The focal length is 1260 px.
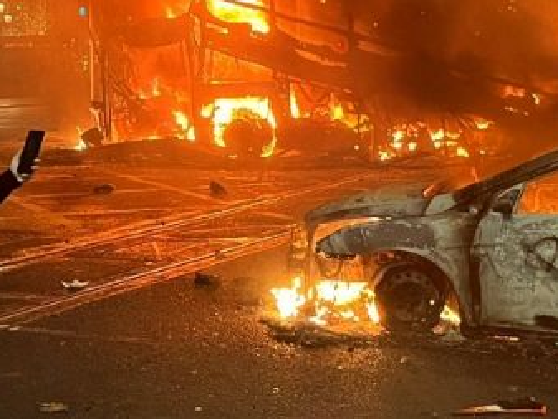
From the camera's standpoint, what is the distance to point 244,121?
21515 mm

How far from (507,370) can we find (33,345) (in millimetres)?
2810

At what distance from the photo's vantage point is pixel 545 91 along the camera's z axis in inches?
822

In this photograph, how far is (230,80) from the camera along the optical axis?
72.5 ft

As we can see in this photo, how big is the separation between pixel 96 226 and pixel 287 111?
31.0ft

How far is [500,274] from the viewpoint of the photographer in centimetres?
752

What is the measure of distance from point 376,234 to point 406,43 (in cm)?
1443

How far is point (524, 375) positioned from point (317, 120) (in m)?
15.4

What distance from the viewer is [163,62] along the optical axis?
23.7m

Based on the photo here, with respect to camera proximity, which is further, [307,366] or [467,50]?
[467,50]

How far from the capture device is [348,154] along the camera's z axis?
21370 mm

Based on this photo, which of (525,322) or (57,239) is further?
(57,239)

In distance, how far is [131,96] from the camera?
24.0m

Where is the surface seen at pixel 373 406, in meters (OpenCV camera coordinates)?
(0.47, 0.98, 6.34)

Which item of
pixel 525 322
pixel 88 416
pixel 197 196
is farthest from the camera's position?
pixel 197 196

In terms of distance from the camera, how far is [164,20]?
886 inches

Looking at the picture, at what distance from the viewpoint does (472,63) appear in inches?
841

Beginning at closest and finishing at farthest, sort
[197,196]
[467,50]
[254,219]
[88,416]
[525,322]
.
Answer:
[88,416]
[525,322]
[254,219]
[197,196]
[467,50]

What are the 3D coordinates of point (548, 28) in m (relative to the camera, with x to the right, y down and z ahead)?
(4.73, -3.18, 22.61)

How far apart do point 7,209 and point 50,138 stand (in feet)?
43.7

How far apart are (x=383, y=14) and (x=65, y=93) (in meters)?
38.6

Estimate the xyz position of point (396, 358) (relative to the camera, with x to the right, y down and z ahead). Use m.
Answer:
(0.67, 0.86, 7.36)

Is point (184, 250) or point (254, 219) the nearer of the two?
point (184, 250)
